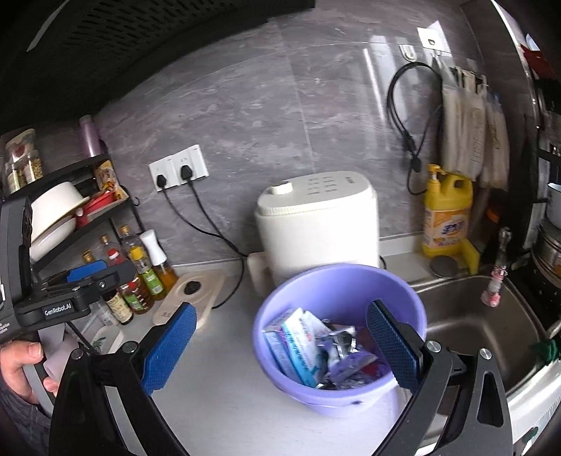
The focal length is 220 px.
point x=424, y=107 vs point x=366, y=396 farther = Point x=424, y=107
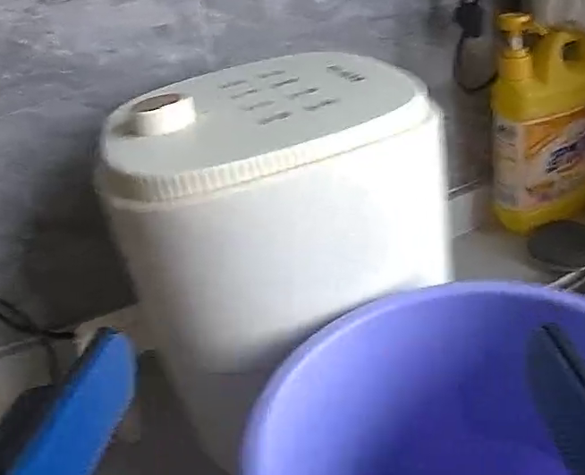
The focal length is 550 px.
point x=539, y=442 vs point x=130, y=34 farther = Point x=130, y=34
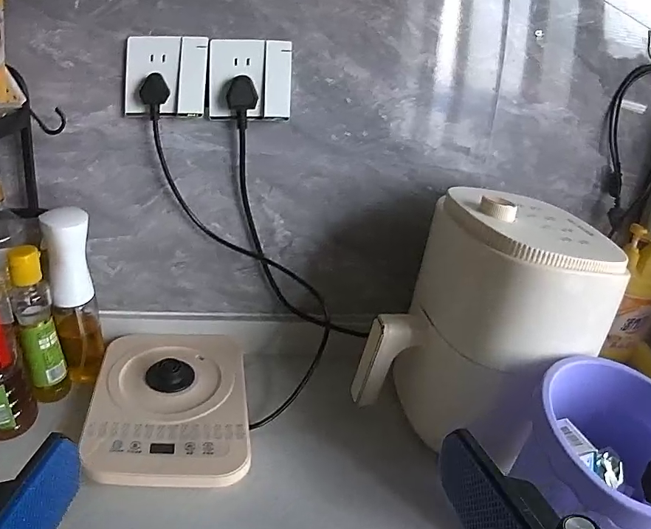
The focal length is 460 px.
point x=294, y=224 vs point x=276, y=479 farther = Point x=294, y=224
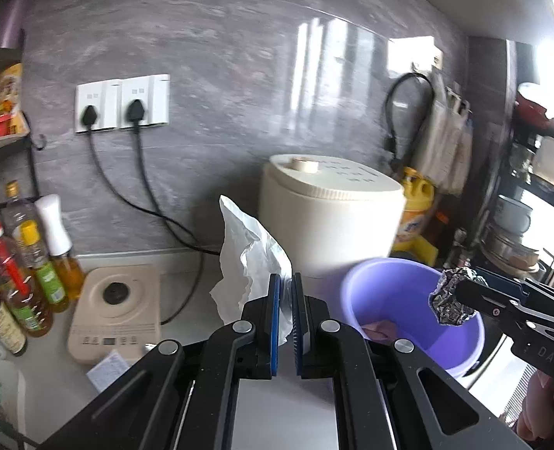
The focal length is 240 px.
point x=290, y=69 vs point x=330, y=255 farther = Point x=290, y=69
